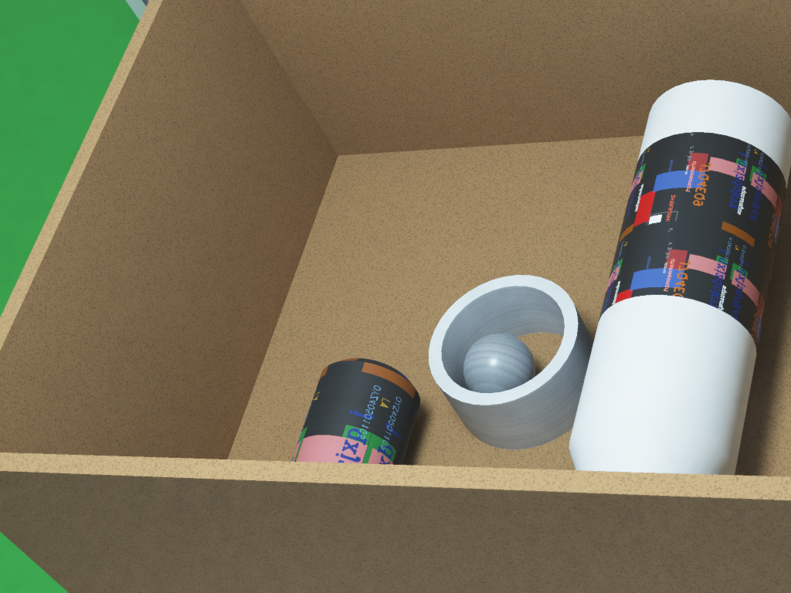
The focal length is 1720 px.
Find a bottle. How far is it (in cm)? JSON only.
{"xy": [687, 286], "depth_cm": 91.7}
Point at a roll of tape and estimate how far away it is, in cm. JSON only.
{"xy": [533, 400], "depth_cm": 96.8}
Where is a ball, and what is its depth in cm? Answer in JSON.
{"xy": [498, 364], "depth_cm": 99.6}
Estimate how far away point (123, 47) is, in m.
2.854
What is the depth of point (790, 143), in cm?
100.4
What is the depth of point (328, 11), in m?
1.098
